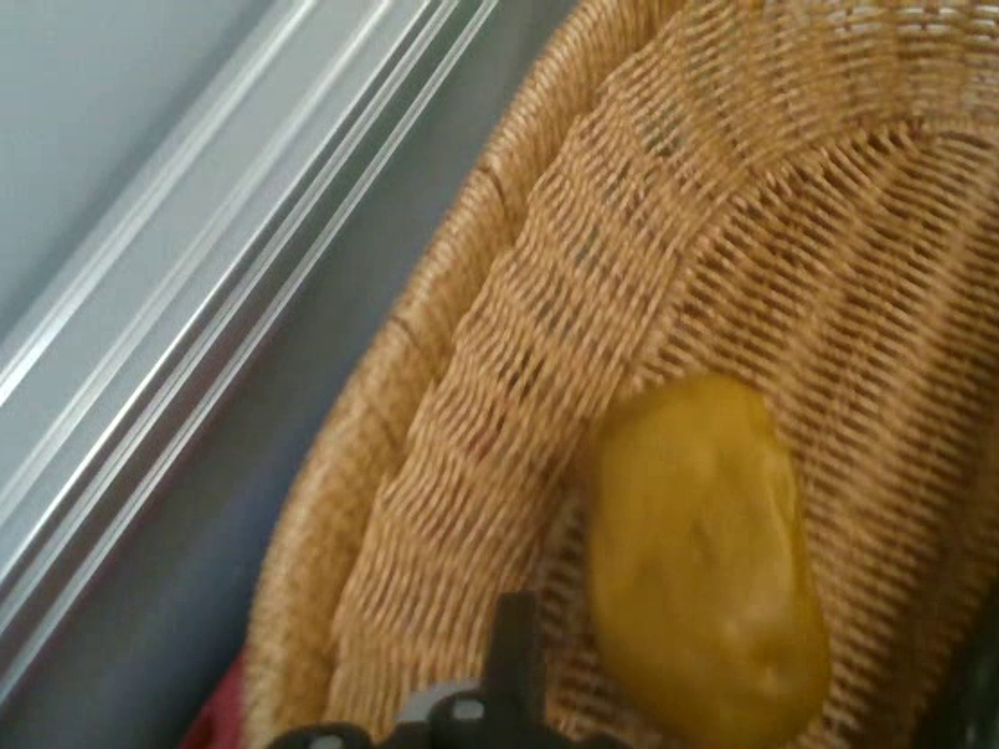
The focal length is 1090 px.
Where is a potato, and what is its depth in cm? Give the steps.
Location: (710, 557)
Endpoints: (588, 594), (805, 551)
Span in the image = √((805 - 588)² + (594 - 551)²) = 221 px
Actual span ≈ 5.1 cm
Depth = focal length · actual span / span in the image = 1090 · 5.1 / 221 = 25.2 cm
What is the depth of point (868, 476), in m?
0.303
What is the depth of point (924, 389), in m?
0.313
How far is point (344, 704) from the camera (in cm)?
24.2
